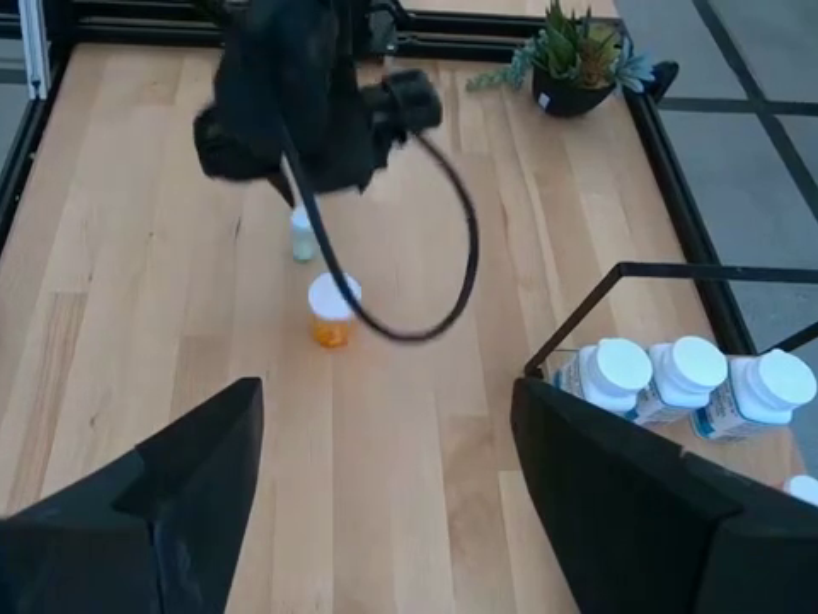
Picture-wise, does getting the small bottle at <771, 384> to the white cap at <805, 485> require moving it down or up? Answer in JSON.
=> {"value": "down"}
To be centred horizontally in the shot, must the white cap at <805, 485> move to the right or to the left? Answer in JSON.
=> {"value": "left"}
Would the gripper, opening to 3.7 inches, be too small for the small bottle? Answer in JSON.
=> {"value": false}
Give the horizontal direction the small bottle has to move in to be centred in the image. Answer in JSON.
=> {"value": "left"}
